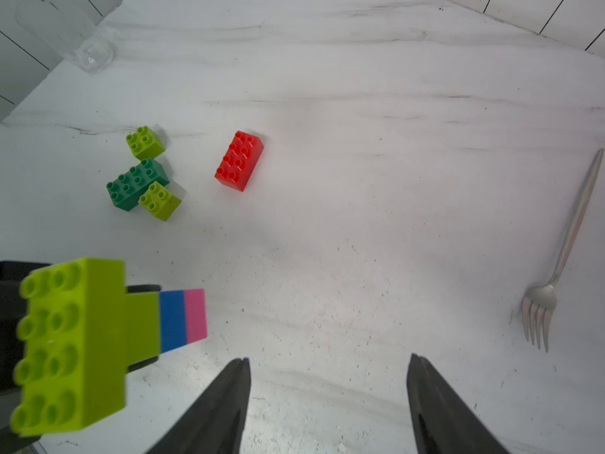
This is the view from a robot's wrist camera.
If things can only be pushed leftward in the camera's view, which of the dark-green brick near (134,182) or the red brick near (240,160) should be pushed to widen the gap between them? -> the dark-green brick
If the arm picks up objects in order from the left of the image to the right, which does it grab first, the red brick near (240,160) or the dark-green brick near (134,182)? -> the dark-green brick
